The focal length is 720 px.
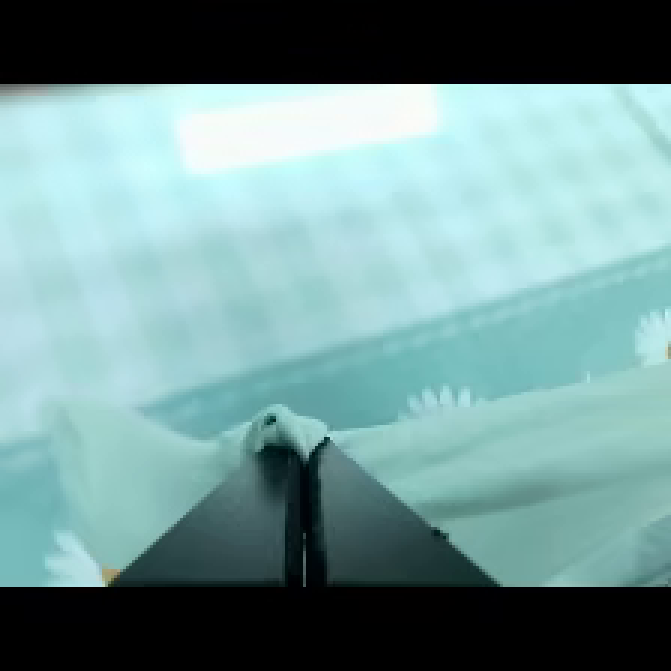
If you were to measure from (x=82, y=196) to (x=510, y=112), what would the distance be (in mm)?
527

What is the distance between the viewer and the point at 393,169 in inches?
31.71

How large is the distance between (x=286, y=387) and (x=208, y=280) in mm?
129

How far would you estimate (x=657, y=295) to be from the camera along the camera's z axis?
0.828 metres

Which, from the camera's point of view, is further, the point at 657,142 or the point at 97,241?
the point at 657,142

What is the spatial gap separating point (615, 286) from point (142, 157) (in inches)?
21.18

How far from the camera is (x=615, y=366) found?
76.8cm

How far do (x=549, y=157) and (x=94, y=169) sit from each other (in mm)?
532

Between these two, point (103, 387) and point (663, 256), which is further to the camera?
point (663, 256)

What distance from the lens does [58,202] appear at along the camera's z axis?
0.681 m

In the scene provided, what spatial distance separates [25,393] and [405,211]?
1.414 ft

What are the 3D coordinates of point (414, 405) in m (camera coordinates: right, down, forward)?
(0.097, 0.056, 0.685)

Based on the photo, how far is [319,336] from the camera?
2.267ft

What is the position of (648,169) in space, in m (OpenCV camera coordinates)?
(0.425, -0.225, 0.910)

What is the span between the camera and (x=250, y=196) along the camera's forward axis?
29.18 inches

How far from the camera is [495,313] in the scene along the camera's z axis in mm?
756

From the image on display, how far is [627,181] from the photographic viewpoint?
891 mm

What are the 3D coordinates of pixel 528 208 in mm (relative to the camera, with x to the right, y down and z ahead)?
(249, -161, 831)

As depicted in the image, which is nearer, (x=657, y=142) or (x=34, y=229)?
(x=34, y=229)

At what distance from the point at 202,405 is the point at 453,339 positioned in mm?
266

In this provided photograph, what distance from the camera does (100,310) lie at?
644 millimetres
